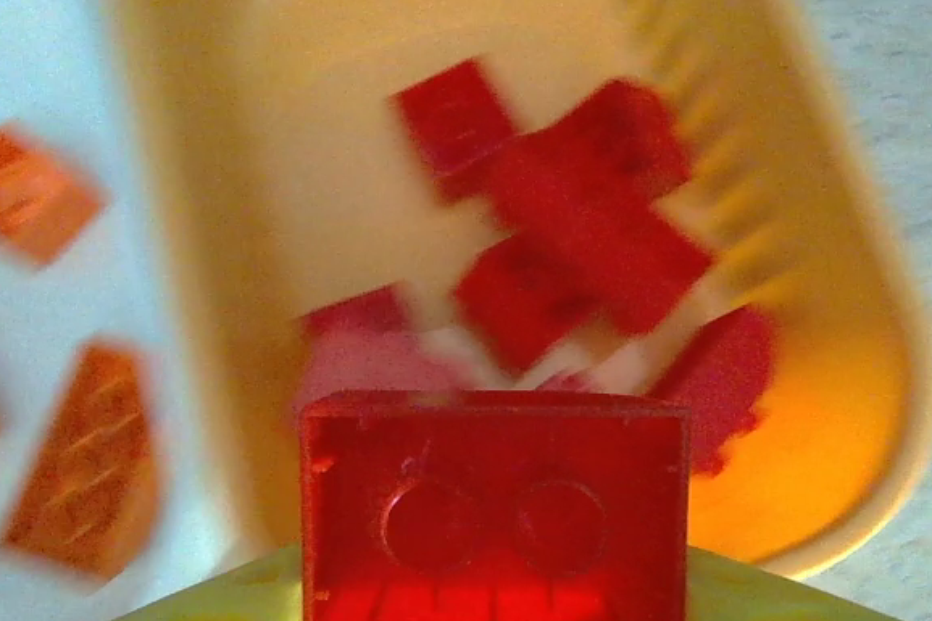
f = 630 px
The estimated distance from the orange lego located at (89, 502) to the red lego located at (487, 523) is 6 inches.
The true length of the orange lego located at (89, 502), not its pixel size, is 2 inches.
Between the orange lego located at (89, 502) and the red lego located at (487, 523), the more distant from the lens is the orange lego.
